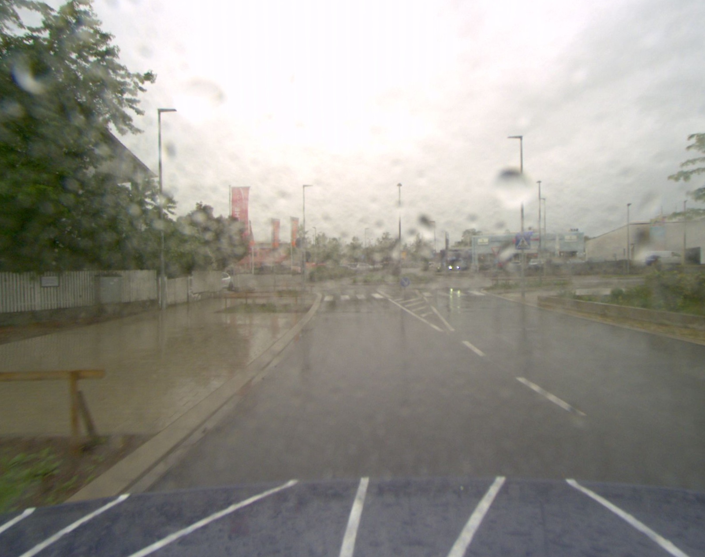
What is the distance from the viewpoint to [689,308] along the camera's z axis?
32.0 ft

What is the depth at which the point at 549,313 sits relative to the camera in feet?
43.3

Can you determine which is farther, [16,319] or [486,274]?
[486,274]

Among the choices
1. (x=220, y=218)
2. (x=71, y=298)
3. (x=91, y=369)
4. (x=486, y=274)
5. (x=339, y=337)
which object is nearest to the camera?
(x=91, y=369)

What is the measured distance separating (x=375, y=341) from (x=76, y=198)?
11321 mm

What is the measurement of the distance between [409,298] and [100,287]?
1444cm

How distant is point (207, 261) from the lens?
2111 centimetres

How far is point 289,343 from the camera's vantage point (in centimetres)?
964

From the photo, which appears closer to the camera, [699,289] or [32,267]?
[699,289]

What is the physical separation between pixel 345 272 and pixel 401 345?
183 feet

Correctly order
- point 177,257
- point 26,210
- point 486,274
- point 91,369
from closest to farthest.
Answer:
point 91,369 < point 26,210 < point 177,257 < point 486,274

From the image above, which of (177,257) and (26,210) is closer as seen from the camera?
(26,210)

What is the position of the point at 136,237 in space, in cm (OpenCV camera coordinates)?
(-909, -172, 1724)

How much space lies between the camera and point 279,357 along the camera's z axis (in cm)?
813

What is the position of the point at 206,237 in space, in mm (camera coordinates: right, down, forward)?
(-9092, -2531, 25283)

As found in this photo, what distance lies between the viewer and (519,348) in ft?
66.1

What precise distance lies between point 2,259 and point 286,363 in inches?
417

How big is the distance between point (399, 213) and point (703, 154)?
19175 millimetres

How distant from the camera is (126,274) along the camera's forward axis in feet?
48.9

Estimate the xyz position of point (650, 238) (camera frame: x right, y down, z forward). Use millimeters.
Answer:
(45045, -5980, 59214)

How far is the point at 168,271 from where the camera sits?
1742 centimetres

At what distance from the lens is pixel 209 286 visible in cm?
2326

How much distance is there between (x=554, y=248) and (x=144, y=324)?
68009 millimetres
